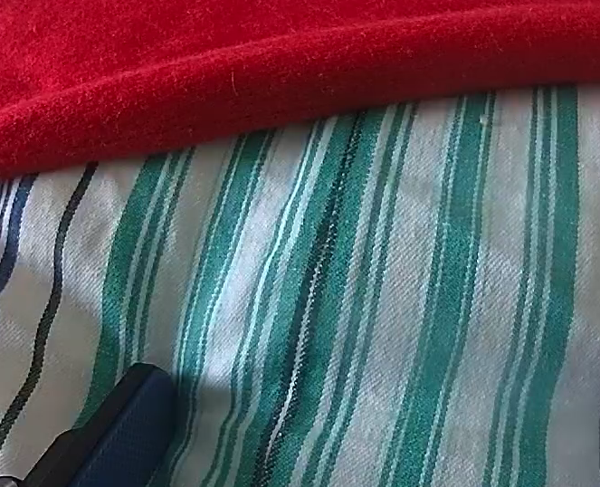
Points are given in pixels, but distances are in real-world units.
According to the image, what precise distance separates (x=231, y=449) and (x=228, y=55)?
0.266ft

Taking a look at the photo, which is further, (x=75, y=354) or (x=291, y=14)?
(x=291, y=14)

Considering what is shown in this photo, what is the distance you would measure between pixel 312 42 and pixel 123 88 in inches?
1.76

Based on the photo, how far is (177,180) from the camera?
4.67 inches

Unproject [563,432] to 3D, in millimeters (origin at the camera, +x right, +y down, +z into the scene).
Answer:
(41, 31, 79)

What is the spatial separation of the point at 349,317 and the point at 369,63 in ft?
0.180

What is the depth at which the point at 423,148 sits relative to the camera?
11.1cm

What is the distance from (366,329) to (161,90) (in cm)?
6.9

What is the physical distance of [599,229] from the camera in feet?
0.313

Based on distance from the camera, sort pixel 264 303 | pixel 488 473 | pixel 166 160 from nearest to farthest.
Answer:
pixel 488 473
pixel 264 303
pixel 166 160

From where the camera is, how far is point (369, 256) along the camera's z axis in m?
0.101

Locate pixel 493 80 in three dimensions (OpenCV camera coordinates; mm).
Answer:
(42, -36, 115)

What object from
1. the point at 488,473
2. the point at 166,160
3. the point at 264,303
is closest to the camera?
the point at 488,473

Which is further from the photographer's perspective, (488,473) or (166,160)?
(166,160)

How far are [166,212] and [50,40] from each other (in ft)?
0.245

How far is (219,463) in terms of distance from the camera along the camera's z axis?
0.090 meters

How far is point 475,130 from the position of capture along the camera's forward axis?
0.365 ft

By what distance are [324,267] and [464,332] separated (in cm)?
2.8

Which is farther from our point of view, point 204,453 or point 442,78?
point 442,78

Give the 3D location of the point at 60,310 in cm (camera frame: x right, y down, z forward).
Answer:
(-5.0, 1.4, 10.8)

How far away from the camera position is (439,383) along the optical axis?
8.7cm

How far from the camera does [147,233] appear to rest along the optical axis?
0.114 m

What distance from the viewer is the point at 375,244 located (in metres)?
0.102
